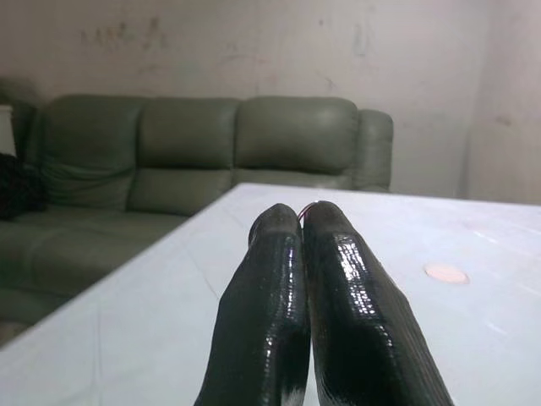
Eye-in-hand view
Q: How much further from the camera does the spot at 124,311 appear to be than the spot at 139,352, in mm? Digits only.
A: 52
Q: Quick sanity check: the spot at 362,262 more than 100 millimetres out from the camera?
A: nope
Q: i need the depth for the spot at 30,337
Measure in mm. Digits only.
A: 276
